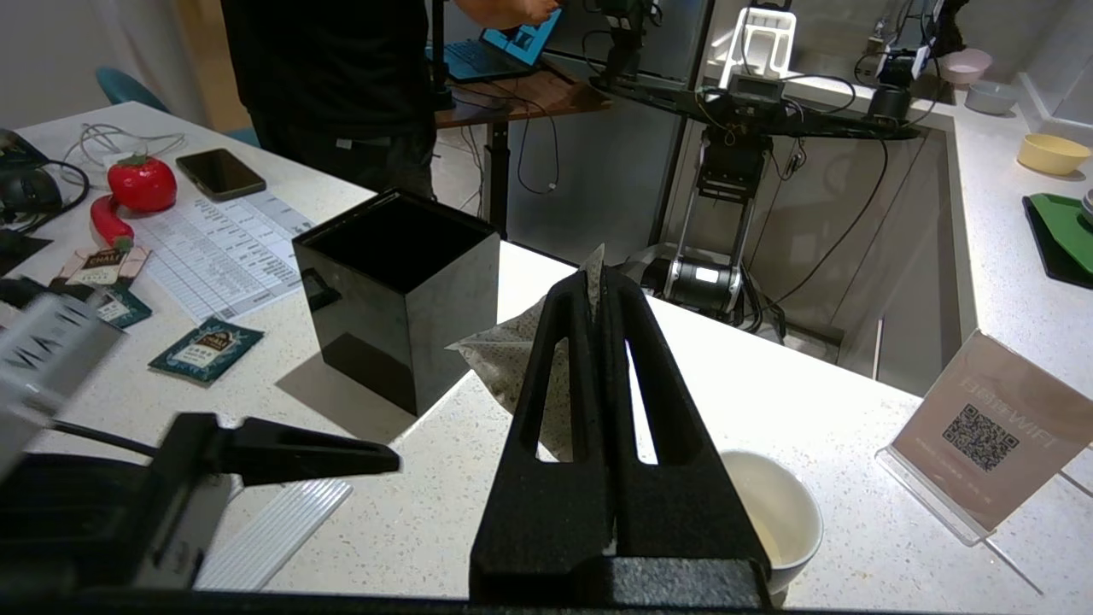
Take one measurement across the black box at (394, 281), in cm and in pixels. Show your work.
True span ≈ 20.1 cm
Opposite edges: (341, 372), (441, 203)
Span in the image = √((441 − 341)² + (372 − 203)²) = 196 px
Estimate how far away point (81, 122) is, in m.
0.97
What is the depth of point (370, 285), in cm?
44.8
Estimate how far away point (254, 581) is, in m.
0.41
